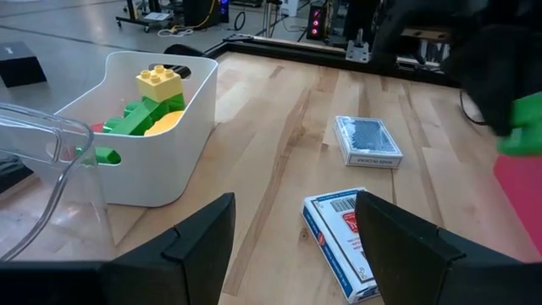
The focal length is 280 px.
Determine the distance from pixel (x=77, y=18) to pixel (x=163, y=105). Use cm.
493.6 cm

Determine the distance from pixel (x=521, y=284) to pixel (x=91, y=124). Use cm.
36.4 cm

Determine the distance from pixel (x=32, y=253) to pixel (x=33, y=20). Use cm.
501.4 cm

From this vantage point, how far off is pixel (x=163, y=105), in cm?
27.6 cm

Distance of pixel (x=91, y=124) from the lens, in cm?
30.7 cm

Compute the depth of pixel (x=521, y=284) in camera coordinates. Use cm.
4.3 cm

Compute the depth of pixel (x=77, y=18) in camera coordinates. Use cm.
392.1 cm

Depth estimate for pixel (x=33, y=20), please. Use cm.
368.7 cm

